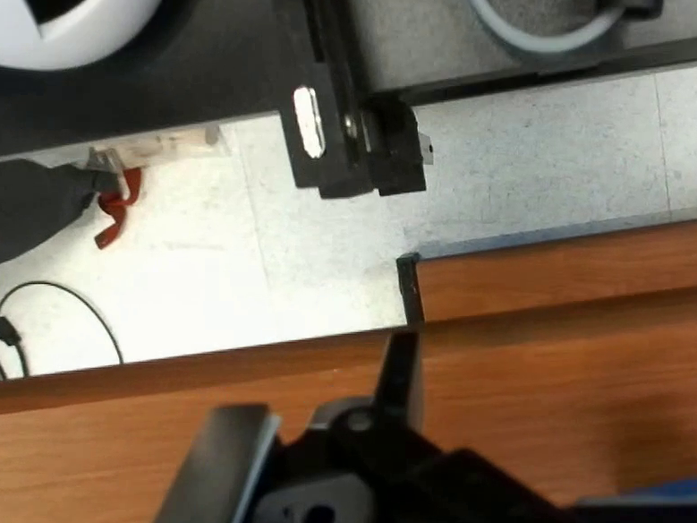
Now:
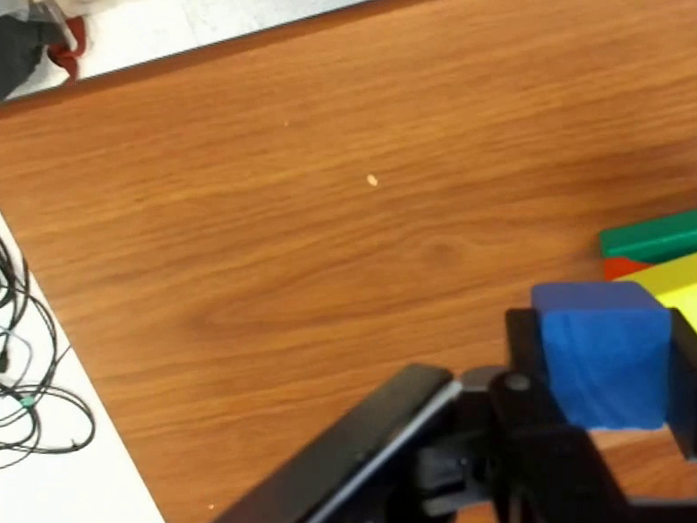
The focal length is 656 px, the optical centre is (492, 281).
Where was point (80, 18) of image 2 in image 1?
[138, 169]
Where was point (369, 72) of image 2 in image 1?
[479, 414]
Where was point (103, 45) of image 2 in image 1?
[154, 196]
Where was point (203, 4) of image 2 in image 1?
[263, 168]
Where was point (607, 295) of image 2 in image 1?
moved
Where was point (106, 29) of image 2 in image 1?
[161, 181]
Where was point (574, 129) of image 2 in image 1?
out of view
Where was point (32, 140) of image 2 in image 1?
[14, 446]
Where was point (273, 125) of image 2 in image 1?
hidden
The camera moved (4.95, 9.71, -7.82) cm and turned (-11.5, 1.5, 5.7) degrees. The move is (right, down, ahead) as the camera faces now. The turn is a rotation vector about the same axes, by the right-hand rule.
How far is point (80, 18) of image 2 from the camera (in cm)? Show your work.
In image 1: (138, 169)
Lens distortion: small
With the camera's turn undone = (138, 169) rotated by (11.5, -1.5, -5.7) degrees = (79, 64)
Parallax in y = 64 - 18 = 46 px
Pixels from centre = 64 - 281 = -217 px
Depth = (focal length · move down - pixels from centre · move ahead) / parallax = (656 · 9.71 - (-217) · (-7.82)) / 46 = (6369.76 - 1696.94) / 46 = 4672.82 / 46 = 101.6 cm
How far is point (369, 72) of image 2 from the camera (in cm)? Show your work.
In image 1: (479, 414)
Lens distortion: small
With the camera's turn undone = (479, 414) rotated by (11.5, -1.5, -5.7) degrees = (469, 282)
Parallax in y = 282 - 72 = 210 px
Pixels from centre = 282 - 281 = 1 px
Depth = (focal length · move down - pixels from centre · move ahead) / parallax = (656 · 9.71 - 1 · (-7.82)) / 210 = (6369.76 - (-7.82)) / 210 = 6377.58 / 210 = 30.4 cm
